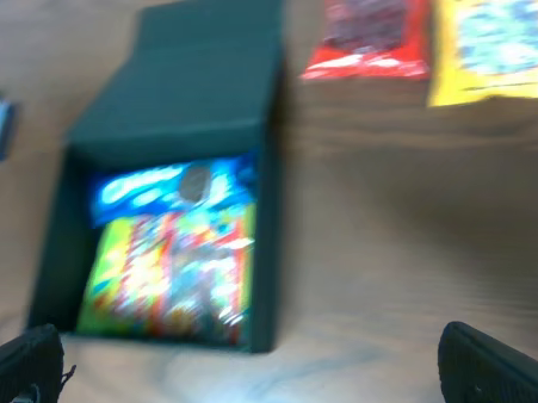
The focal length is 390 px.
aligned with the box at (180,109) within 30 millimeters? (Y/N)
=> N
aligned with the blue packet at (209,184) within 35 millimeters? (Y/N)
=> N
How far should I advance the hand so its fingertips are level with the yellow packet at (506,49) (millimeters)? Roughly is fine.
=> 296 millimeters
